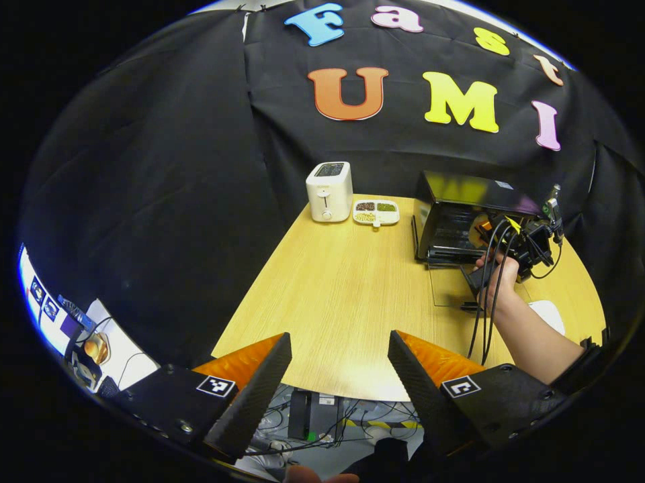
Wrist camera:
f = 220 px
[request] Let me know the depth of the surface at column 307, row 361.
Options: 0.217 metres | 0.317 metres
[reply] 0.317 metres
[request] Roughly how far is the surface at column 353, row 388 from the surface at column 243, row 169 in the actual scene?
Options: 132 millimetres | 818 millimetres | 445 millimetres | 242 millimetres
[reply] 818 millimetres
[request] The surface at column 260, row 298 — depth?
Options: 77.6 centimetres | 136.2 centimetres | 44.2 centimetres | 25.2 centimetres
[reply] 44.2 centimetres
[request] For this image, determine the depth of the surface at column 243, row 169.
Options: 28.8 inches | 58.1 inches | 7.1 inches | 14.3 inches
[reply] 28.8 inches
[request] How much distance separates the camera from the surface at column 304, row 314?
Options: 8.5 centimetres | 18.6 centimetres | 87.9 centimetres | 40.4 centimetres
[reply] 40.4 centimetres
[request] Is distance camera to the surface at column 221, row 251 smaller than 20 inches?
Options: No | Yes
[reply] No
